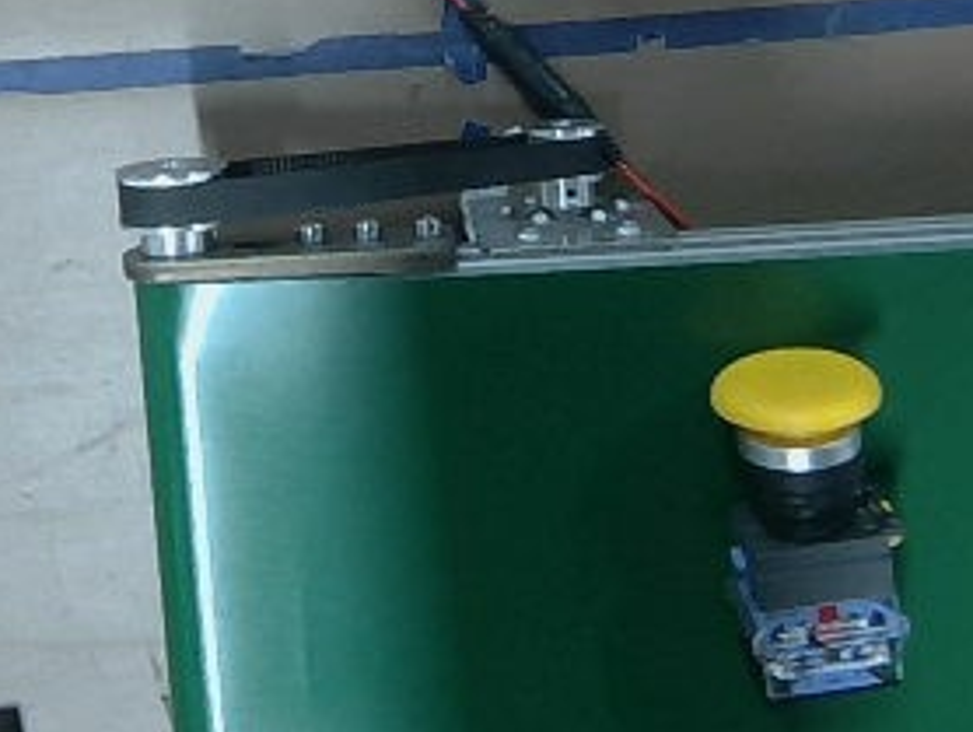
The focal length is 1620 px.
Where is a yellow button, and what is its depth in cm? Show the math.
Position in the image: (789, 394)
Edges: (712, 397), (880, 397)
Size in pixels = 880 - 712 = 168 px
True size ~ 3.9 cm
Distance = focal length * true size / size in pixels = 1620 * 3.9 / 168 = 37.6 cm
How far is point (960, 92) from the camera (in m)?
0.460
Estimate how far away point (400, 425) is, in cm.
39.8
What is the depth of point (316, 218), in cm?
40.8
